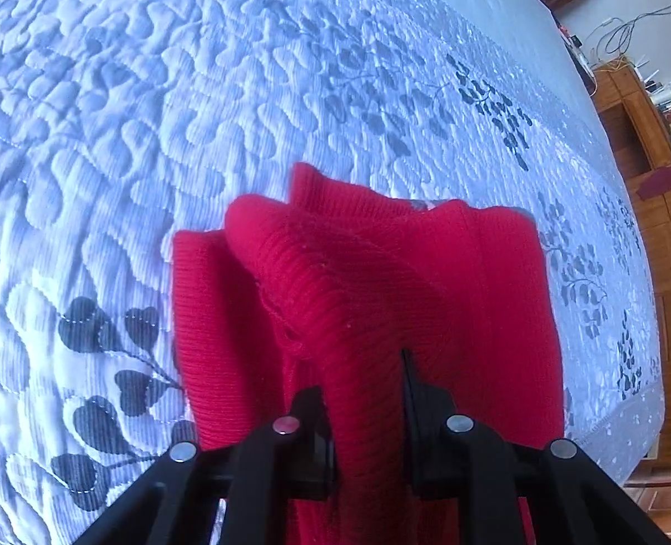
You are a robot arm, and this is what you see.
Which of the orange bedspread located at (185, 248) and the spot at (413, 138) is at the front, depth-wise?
I don't see the orange bedspread anywhere in the frame.
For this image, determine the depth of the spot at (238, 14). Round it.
Maybe 7in.
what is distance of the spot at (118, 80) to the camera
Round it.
It's 5in away.
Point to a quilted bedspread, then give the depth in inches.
(148, 115), 6in
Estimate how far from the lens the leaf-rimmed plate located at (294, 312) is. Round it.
I can't spot any leaf-rimmed plate.
